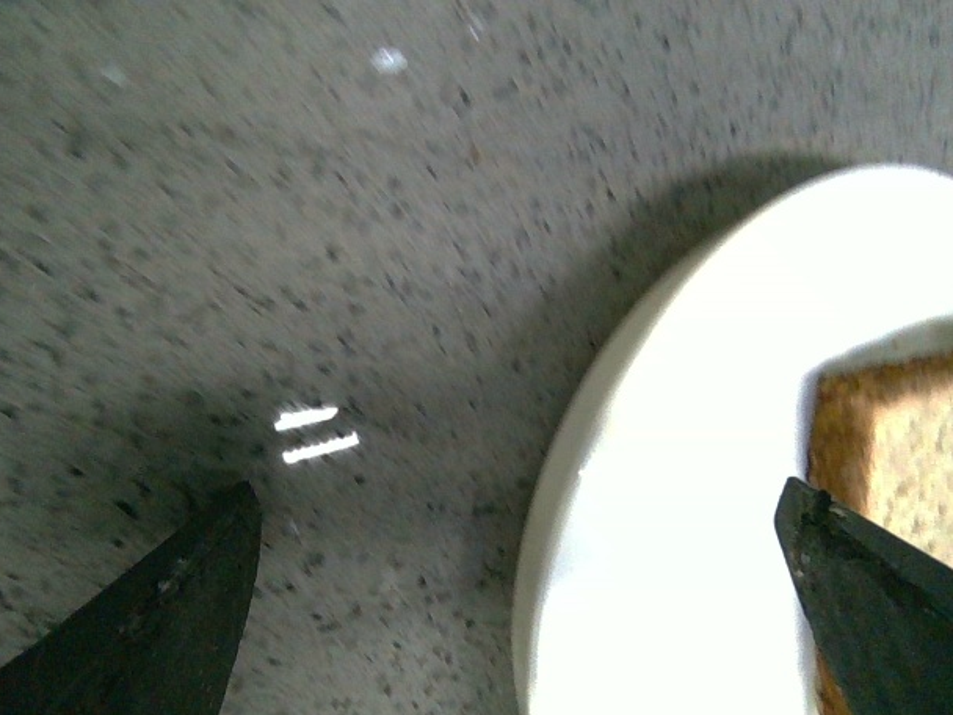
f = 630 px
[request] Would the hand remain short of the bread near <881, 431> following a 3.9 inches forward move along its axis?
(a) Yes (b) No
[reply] (b)
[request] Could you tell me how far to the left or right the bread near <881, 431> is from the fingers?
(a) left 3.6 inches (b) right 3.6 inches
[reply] (b)
